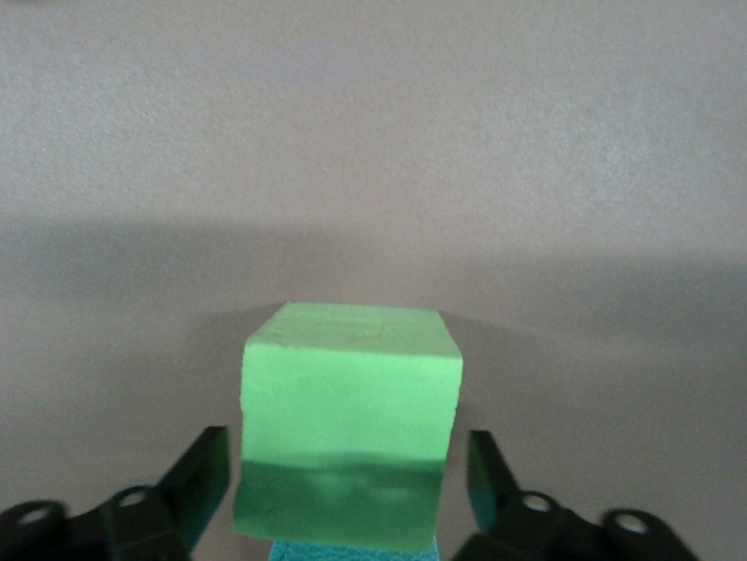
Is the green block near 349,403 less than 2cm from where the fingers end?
No
